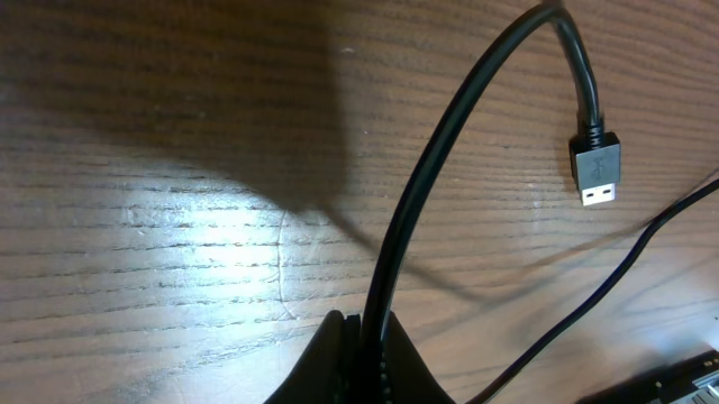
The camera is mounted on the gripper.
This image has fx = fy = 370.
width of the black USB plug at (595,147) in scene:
0.7 inches
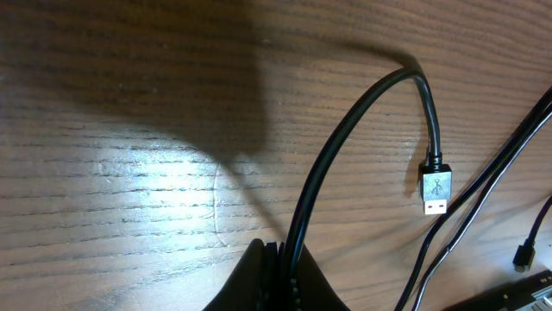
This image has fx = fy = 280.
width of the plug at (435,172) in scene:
0.8 inches
